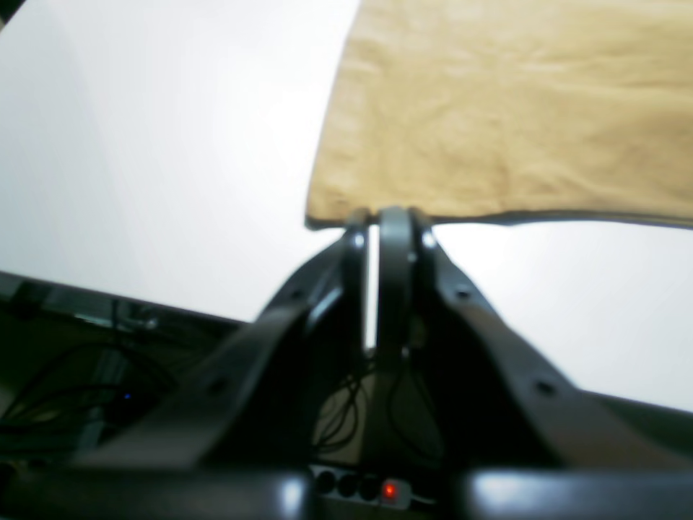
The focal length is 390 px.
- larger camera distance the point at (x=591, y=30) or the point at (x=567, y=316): point at (x=591, y=30)
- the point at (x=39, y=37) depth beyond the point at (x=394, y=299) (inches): 7.1
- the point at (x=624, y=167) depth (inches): 7.7
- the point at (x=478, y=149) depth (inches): 8.1
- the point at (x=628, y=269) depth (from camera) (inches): 6.9
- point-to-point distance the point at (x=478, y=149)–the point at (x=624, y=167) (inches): 3.1
